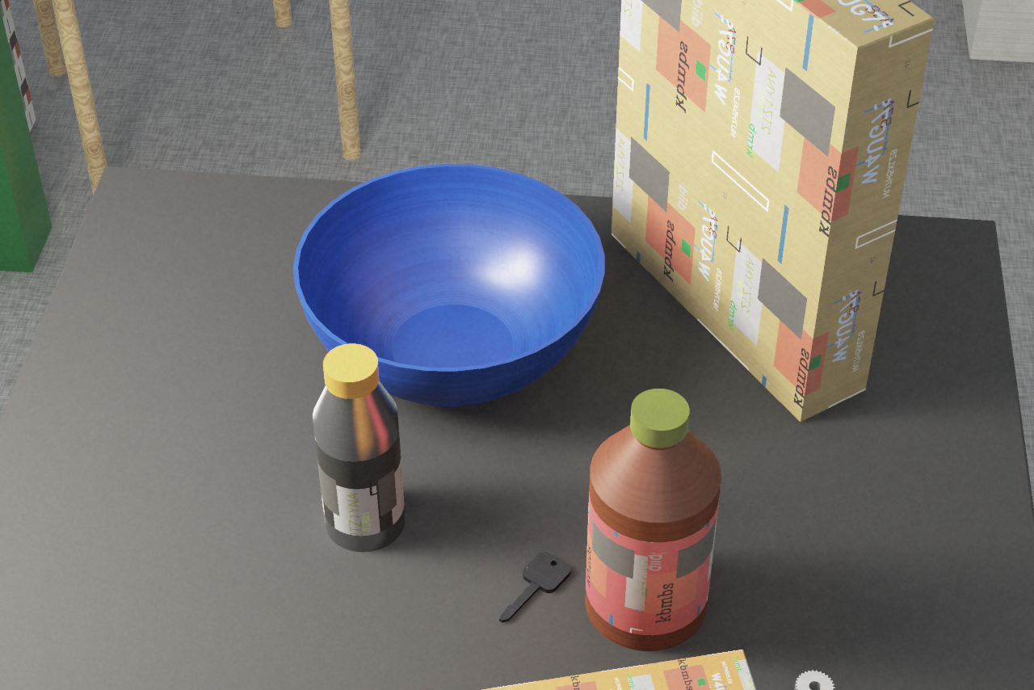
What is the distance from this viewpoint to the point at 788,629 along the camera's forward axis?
40.92 inches

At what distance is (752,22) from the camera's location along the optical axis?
1.031 meters

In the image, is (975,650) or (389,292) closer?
(975,650)

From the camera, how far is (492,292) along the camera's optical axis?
1230 millimetres

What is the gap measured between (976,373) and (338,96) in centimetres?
168.5

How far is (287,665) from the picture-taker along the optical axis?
1.023m

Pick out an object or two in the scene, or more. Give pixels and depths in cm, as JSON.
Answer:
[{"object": "bowl", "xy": [451, 279], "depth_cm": 123.6}]

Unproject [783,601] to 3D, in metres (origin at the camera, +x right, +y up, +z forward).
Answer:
(0.154, -0.148, 1.054)

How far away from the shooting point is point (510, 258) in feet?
4.030

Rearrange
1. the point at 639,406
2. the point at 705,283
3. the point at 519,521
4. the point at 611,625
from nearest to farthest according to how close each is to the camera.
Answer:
1. the point at 639,406
2. the point at 611,625
3. the point at 519,521
4. the point at 705,283

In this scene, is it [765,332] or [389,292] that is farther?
[389,292]

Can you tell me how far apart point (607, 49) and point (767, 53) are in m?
2.004

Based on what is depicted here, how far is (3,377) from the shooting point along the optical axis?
97.22 inches

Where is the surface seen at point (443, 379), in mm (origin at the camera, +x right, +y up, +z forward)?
(-43, -20, 1085)

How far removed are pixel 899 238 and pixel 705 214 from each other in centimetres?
19.2

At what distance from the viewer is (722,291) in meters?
1.177

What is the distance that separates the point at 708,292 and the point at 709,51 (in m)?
0.179

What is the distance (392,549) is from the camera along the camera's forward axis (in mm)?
1082
